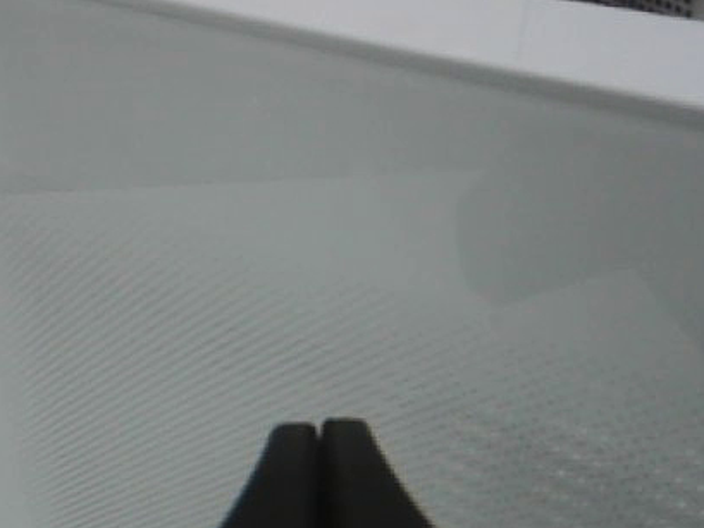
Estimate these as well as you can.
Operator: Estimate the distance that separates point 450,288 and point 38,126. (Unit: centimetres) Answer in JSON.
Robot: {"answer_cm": 8.9}
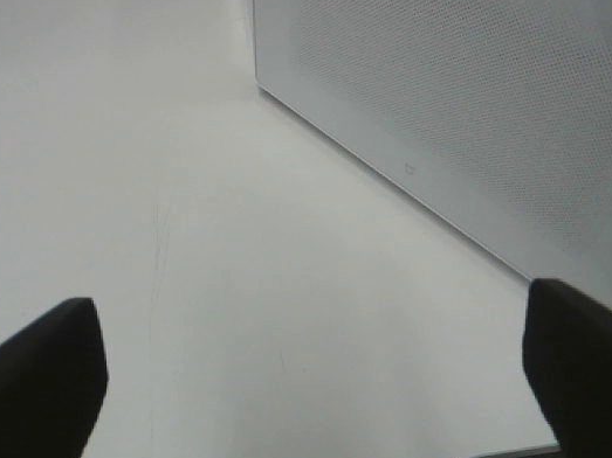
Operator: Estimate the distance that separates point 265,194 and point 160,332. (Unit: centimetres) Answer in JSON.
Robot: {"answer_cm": 13.6}
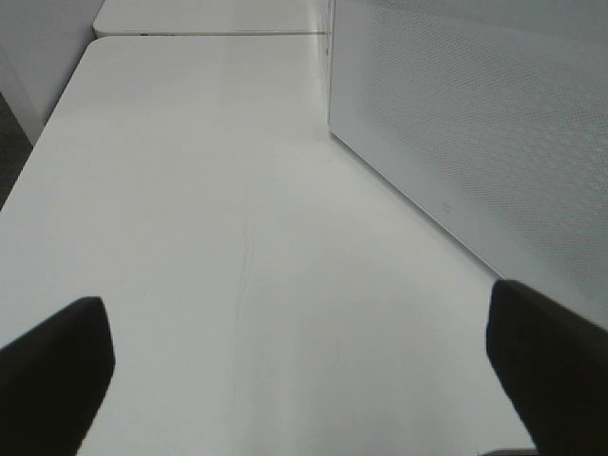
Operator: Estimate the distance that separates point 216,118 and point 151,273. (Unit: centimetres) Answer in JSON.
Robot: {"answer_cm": 22.9}
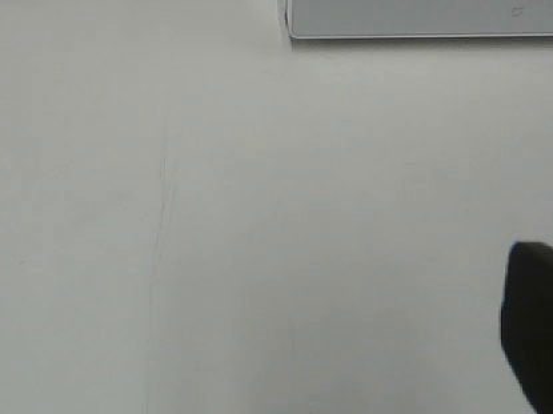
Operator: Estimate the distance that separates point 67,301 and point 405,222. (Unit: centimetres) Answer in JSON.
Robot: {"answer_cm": 21.9}
